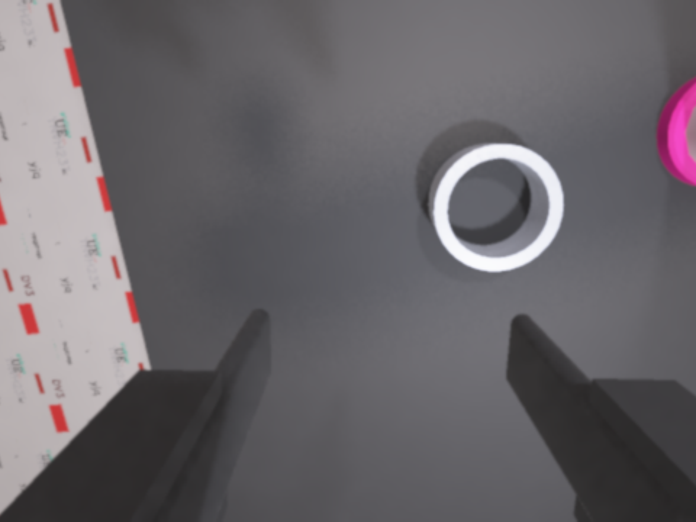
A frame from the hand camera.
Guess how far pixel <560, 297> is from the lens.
17.1in
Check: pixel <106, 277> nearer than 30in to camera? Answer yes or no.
no
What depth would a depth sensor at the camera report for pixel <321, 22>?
15.5in
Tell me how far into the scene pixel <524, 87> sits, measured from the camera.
15.6in
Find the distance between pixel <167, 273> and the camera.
17.9in
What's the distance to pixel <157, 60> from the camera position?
16.1in
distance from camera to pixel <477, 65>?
15.5in
